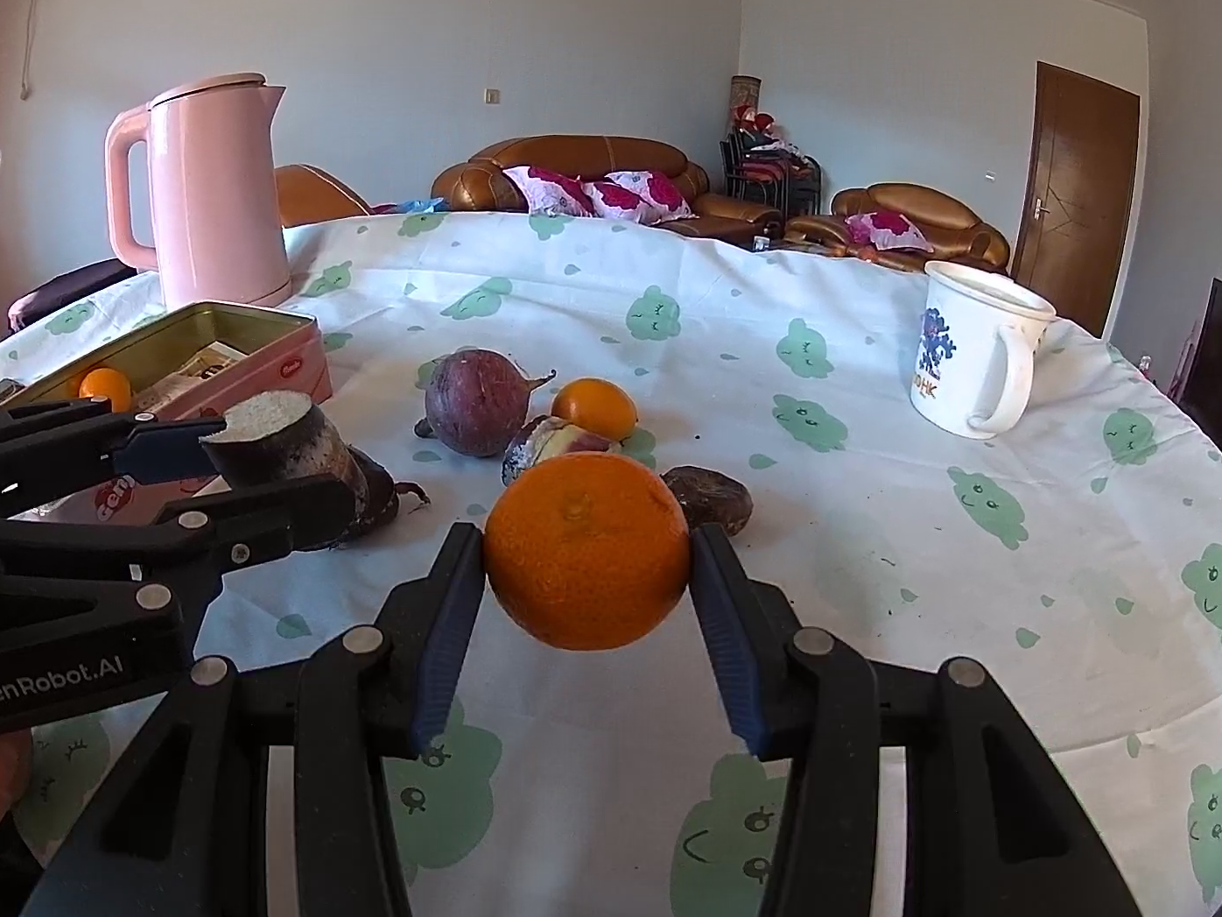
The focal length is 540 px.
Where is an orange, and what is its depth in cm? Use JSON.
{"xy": [586, 547], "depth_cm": 10.3}
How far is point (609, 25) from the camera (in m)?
2.979
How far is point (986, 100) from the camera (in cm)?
262.4
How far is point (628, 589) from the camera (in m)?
0.102
